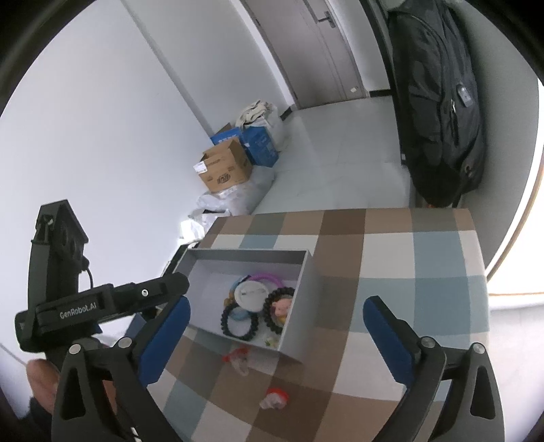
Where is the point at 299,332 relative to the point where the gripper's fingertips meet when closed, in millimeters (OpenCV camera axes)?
(18, 48, 41)

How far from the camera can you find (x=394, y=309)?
175 millimetres

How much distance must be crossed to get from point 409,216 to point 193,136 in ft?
4.166

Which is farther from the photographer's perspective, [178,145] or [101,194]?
[178,145]

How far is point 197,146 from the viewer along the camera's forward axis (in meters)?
1.148

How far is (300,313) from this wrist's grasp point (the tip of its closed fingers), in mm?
54

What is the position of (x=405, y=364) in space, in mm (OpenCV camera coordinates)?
(48, 48, 57)

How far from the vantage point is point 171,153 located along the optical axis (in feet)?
3.306

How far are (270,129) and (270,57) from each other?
1.258m

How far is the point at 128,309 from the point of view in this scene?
104 millimetres

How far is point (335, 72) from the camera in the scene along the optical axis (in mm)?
1660

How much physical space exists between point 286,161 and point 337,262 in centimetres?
126.5

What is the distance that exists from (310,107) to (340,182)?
5.456ft

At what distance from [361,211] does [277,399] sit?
0.251 metres

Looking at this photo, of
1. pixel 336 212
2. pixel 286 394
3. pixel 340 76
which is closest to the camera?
pixel 286 394

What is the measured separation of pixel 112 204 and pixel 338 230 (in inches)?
39.60

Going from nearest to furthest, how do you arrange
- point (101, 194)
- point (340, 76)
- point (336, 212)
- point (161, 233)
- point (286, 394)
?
1. point (286, 394)
2. point (336, 212)
3. point (101, 194)
4. point (161, 233)
5. point (340, 76)

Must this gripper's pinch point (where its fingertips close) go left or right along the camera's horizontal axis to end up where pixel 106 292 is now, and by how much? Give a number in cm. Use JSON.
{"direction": "left", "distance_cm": 10.3}

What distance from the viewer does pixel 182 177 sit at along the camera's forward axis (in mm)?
1085

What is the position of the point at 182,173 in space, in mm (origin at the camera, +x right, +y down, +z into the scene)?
(-549, -363, 1088)

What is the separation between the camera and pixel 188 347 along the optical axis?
0.781 ft

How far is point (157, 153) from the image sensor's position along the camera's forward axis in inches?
36.75

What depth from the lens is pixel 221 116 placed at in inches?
52.25

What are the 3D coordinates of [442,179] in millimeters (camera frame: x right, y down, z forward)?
(318, -111, 301)

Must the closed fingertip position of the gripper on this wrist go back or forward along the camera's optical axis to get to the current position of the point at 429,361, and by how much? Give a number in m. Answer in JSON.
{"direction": "back", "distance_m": 0.080}

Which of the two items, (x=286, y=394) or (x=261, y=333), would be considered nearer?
(x=286, y=394)

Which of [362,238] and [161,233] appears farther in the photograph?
[161,233]
